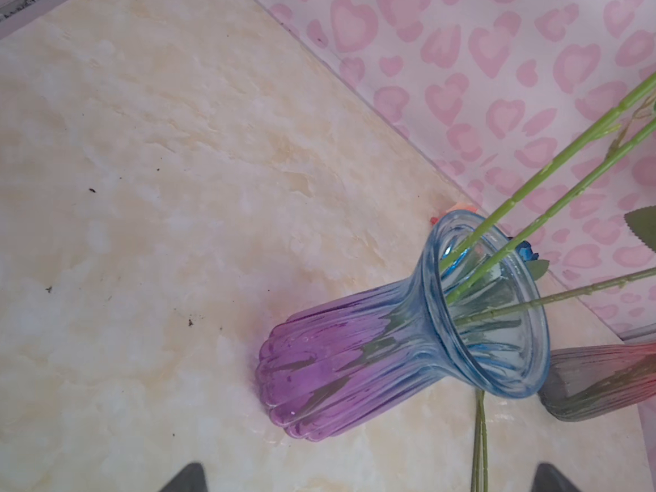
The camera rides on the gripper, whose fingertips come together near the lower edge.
Q: Can you tell me the distance from the gripper's fingers to the blue vase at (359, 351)?
A: 153 millimeters
